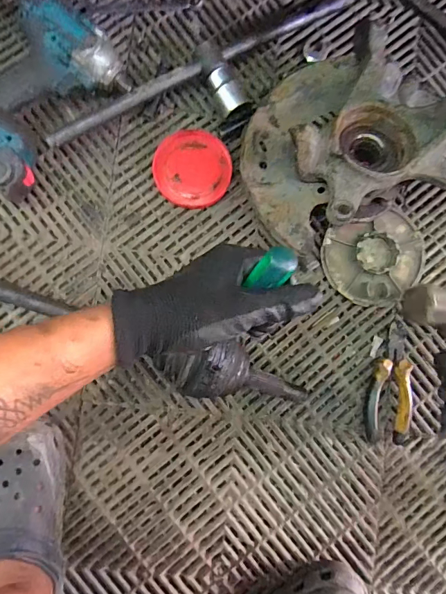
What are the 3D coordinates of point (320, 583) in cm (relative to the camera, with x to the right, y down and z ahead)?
(11.5, 33.6, 45.5)

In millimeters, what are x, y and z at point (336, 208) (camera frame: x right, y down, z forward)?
(118, -93, 404)

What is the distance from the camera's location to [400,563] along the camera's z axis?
1.664 feet

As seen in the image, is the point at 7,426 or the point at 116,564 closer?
the point at 7,426

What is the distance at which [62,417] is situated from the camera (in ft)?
1.609

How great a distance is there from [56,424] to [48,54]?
1.478ft

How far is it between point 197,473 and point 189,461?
1.9cm

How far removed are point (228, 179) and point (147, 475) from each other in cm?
39.9

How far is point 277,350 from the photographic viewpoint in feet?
1.707

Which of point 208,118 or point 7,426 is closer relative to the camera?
point 7,426

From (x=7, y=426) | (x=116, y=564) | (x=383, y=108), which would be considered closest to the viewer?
(x=7, y=426)

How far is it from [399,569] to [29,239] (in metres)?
0.645

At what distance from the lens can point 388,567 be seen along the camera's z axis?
1.656 ft

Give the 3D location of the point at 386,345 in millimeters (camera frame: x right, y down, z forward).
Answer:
(218, 65, 518)

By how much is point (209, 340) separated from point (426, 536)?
46.7 centimetres

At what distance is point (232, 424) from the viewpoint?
50.9cm

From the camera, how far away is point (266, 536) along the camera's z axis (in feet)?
1.630

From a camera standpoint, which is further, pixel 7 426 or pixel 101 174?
pixel 101 174

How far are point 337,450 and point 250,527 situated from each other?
0.150 m

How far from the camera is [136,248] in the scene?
1.684ft

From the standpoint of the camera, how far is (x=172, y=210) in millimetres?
520

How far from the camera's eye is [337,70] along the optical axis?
465 mm

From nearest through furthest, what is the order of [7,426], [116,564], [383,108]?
[7,426] < [383,108] < [116,564]
